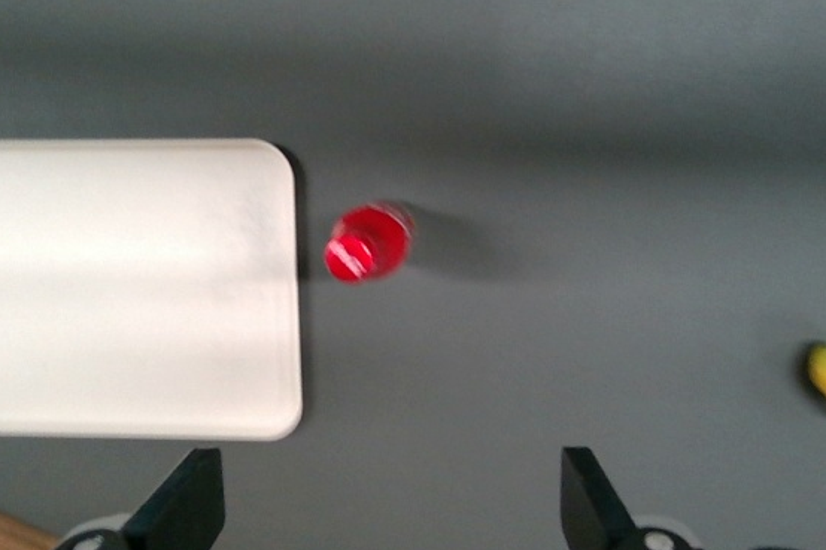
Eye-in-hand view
Where is the bottle at (367, 243) relative to my fingertips, in my own frame?
Move 2.1 cm to the left, 4.2 cm up and 17.3 cm forward.
Exercise: find the lateral displacement from the fingertips to the tray at (118, 288).
Estimate: 25.9 cm to the left.
Would the hand remain short of the tray at (118, 288) following a 50 cm forward move along its axis? Answer yes or no.
no
